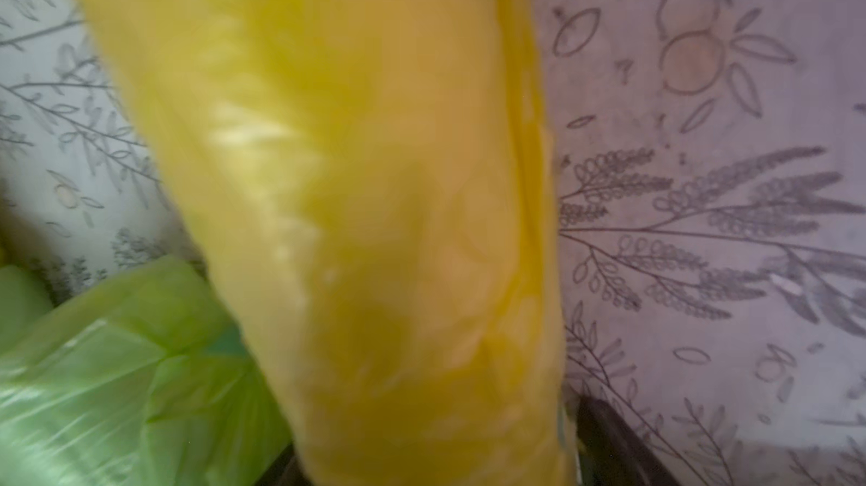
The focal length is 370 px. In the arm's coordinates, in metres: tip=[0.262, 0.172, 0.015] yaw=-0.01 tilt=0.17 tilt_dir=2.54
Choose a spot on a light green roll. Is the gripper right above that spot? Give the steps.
Light green roll: at (87, 396)
Going straight down, the gripper lands at: (470, 395)
Gap right in the picture ≈ -0.081 m
Gap up in the picture ≈ 0.017 m
Picture right, in the arm's axes = (cos(yaw), sin(yaw)) = (cos(-0.01), sin(-0.01)) = (1.000, -0.010)
Picture up, in the arm's axes = (-sin(yaw), cos(yaw)) = (0.010, 1.000)
Move = gap right × picture right + gap up × picture up = -0.081 × (1.000, -0.010) + 0.017 × (0.010, 1.000) = (-0.081, 0.018) m
New position = tip + move = (0.262, 0.172) + (-0.081, 0.018) = (0.181, 0.190) m
Length of the move = √((-0.081)² + 0.018²) = 0.083 m
Lined up (within 0.02 m)? 0.083 ≥ 0.02, so no
